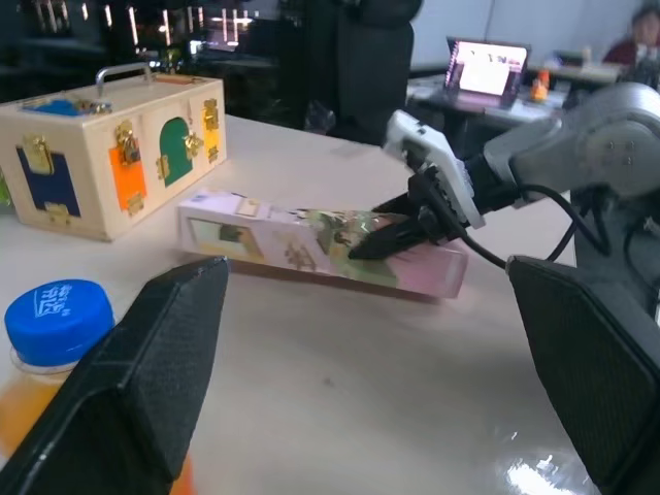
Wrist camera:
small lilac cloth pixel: no small lilac cloth visible
